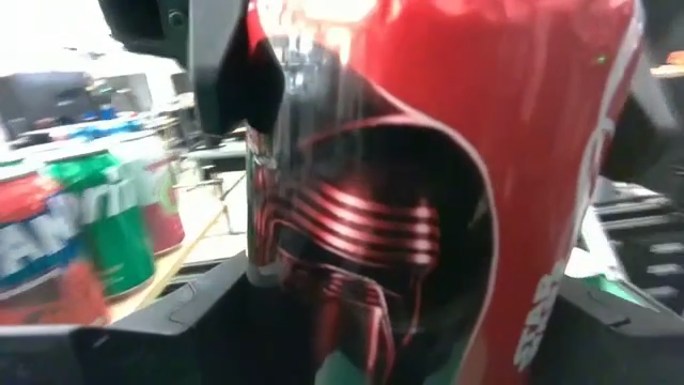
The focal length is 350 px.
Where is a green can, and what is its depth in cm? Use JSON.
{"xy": [83, 167], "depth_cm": 24.6}
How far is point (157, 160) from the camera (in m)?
0.336
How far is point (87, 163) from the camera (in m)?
0.248
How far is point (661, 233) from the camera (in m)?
0.576
